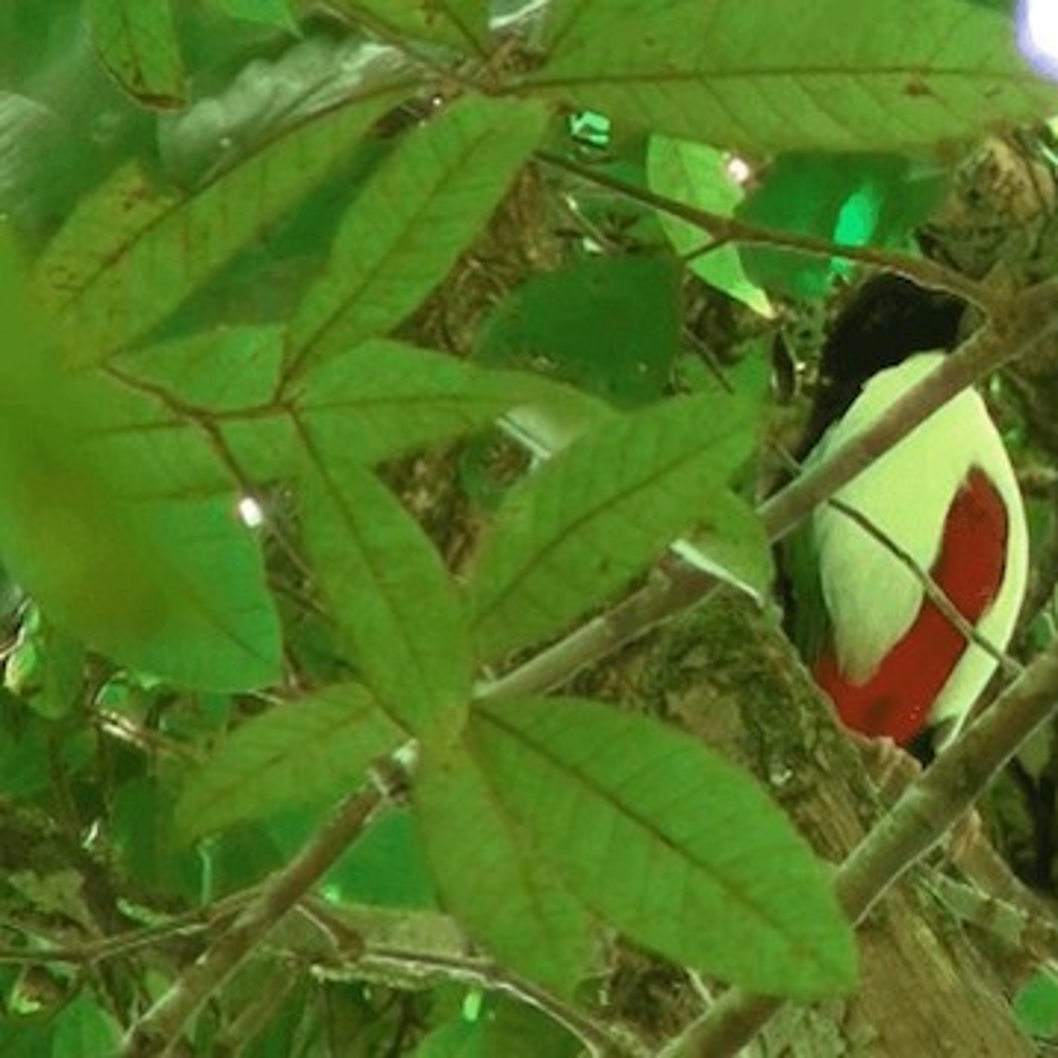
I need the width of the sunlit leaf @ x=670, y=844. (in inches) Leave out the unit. 1.9
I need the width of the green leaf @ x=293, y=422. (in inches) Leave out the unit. 1.4
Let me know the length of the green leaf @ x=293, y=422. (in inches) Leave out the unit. 4.3
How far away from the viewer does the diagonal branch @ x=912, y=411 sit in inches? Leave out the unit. 49.6
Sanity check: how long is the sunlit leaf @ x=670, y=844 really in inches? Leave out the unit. 4.5
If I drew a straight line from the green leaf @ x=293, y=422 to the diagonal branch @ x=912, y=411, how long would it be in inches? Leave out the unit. 11.9
